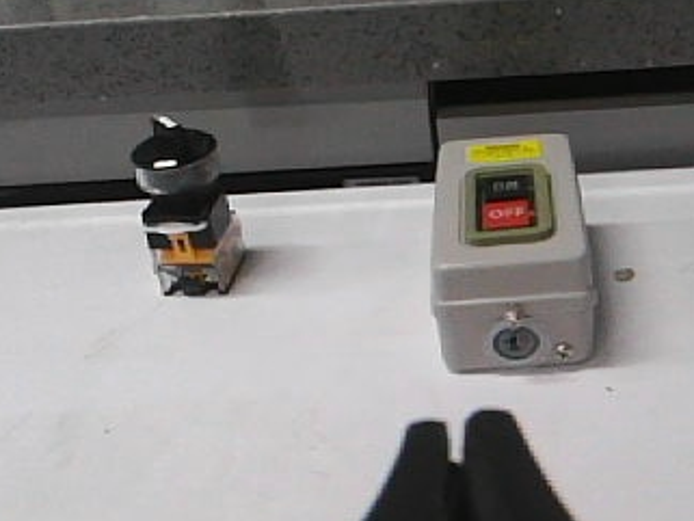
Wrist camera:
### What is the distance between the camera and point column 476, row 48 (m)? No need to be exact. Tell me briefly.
The camera sees point column 476, row 48 at a depth of 0.48 metres.

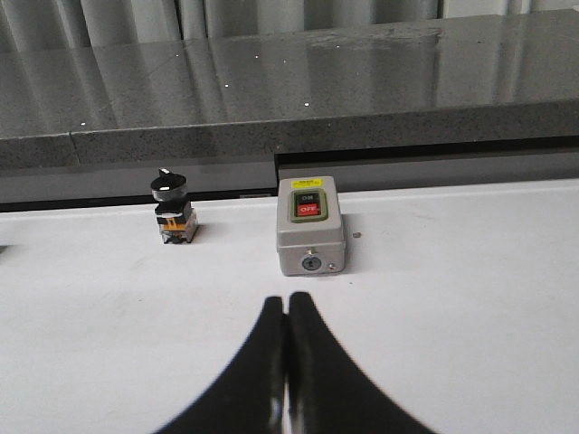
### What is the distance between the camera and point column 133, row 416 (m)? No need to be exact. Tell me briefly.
The camera sees point column 133, row 416 at a depth of 0.29 metres.

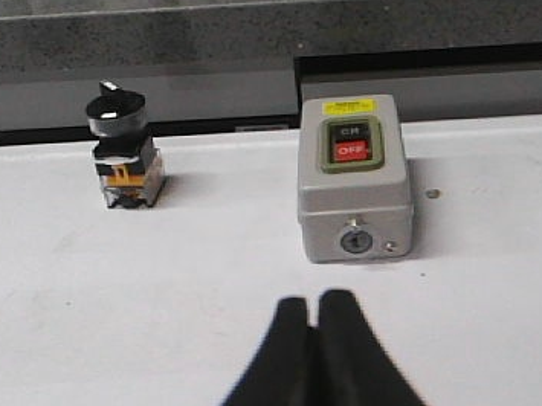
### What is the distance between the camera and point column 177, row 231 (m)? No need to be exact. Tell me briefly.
The camera sees point column 177, row 231 at a depth of 0.44 metres.

